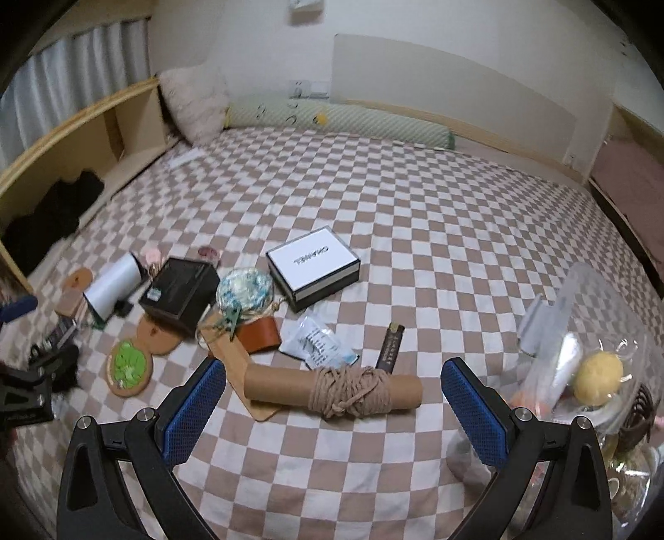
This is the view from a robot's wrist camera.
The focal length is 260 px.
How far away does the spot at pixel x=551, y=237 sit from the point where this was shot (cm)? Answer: I'd estimate 53.0 centimetres.
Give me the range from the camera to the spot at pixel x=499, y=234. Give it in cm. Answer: 51.5 centimetres or so.
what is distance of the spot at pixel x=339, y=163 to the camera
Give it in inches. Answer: Depth: 26.5 inches.
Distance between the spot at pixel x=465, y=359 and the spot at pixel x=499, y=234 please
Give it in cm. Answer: roughly 36.0 centimetres
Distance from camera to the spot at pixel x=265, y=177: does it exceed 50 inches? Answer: nope
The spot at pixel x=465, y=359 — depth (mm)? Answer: The spot at pixel x=465, y=359 sits about 331 millimetres away.
